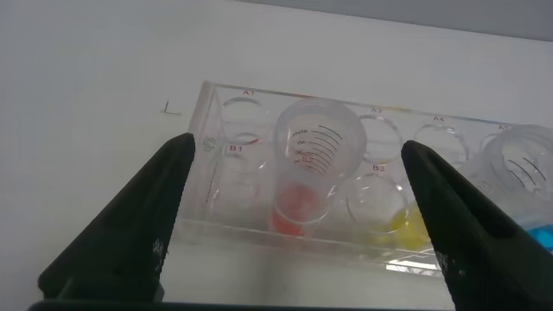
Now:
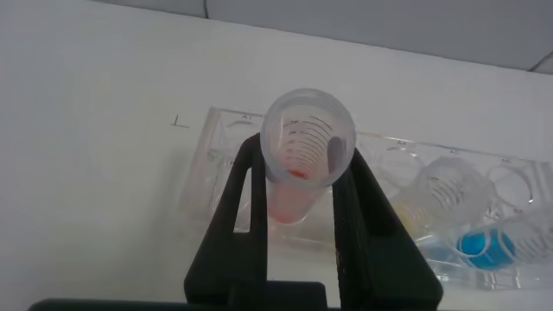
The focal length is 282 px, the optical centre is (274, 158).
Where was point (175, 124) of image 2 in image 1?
[165, 112]
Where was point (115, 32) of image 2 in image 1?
[100, 12]
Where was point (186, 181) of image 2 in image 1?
hidden
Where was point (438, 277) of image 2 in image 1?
hidden
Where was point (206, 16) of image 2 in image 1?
out of view
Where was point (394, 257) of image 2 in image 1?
on the gripper
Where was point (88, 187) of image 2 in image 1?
[68, 184]
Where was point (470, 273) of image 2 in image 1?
hidden
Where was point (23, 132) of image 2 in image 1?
out of view
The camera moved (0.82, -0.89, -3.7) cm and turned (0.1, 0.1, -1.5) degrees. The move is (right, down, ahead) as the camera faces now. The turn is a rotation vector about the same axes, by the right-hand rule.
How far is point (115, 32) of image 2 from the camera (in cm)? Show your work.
Same point in image 1: (100, 12)
Lens distortion: small
Without the rotation = (100, 12) rotated by (-0.1, -0.1, 1.5) degrees = (103, 8)
Parallax in y = 8 - 32 = -24 px
Pixels from centre = 8 - 158 = -150 px
Depth = (focal length × move down - pixels from centre × move ahead) / parallax = (282 × (-0.89) - (-150) × (-3.7)) / (-24) = (-250.98 - 555) / (-24) = -805.98 / (-24) = 33.6 cm
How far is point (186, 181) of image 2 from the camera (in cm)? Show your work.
Same point in image 1: hidden, so can't triangulate
Depth ≈ 25.0 cm
